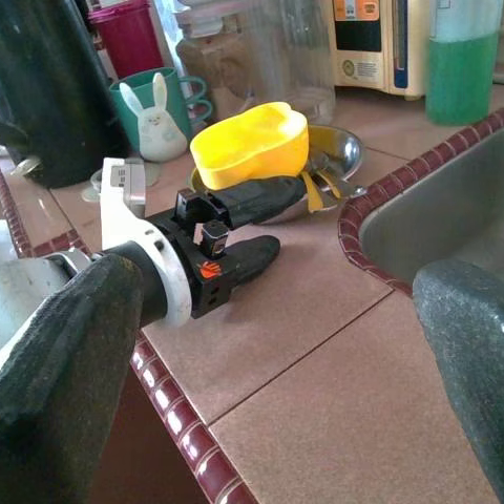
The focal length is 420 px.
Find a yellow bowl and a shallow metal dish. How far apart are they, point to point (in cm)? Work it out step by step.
Yellow bowl: pixel (257, 139), depth ~ 40.9 cm
Shallow metal dish: pixel (336, 142), depth ~ 39.5 cm
Gap in the image plane ~ 7.4 cm
Depth gap = 40.9 - 39.5 = 1.4 cm
Total distance = sqrt(gap in the image plane**2 + depth gap**2) = sqrt(7.4**2 + 1.4**2) = 7.5 cm
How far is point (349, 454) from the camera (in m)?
0.187
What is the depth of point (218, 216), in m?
0.239
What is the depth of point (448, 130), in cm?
41.6
